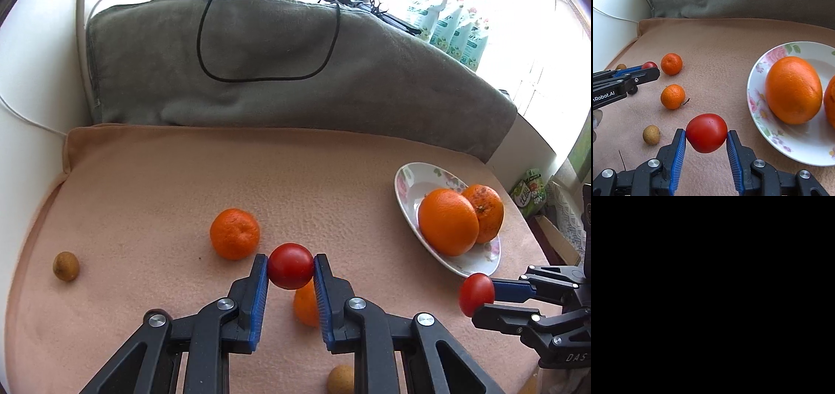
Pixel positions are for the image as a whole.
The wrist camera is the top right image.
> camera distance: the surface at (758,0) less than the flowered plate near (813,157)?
no
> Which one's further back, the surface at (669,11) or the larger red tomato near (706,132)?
the surface at (669,11)
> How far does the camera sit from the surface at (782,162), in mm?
144 millimeters
